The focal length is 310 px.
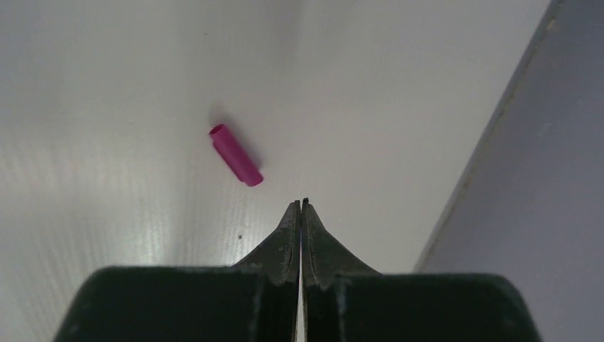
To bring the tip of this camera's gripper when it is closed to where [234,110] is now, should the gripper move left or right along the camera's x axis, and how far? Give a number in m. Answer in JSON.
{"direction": "left", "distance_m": 0.037}

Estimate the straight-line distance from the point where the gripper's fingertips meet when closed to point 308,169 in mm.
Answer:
56

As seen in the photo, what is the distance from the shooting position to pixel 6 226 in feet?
0.588

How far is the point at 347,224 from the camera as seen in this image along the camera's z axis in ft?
0.781

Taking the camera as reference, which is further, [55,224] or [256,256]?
[55,224]

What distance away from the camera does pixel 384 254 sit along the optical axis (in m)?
0.267

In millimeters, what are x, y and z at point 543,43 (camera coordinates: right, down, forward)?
(149, -80, 189)

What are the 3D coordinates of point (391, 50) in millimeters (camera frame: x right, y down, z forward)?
(48, -67, 170)

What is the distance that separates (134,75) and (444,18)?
6.50 inches

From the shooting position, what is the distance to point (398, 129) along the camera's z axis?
0.200 metres

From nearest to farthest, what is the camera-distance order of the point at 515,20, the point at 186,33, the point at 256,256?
the point at 256,256 → the point at 186,33 → the point at 515,20

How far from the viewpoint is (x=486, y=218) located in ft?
0.870

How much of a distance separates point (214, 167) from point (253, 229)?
59mm

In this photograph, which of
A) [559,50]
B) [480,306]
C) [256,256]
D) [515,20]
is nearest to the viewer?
[480,306]

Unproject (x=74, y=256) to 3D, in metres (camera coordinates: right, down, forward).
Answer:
(-0.152, 0.057, 0.201)

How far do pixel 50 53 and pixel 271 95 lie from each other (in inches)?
4.04

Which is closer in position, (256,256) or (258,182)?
(256,256)

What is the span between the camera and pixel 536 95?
0.212m

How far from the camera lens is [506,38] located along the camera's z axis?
0.181 metres

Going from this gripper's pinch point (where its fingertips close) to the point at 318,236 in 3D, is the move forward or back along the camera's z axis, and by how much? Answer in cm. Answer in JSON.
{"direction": "back", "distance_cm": 5.2}

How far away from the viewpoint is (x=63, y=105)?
150mm

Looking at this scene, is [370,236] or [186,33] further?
[370,236]

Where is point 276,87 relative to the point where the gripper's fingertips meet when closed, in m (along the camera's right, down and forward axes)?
(-0.014, -0.063, 0.019)

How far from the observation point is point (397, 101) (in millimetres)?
188

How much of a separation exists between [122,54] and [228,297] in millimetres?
152

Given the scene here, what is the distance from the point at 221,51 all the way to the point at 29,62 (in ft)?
0.280

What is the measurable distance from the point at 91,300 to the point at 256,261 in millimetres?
48
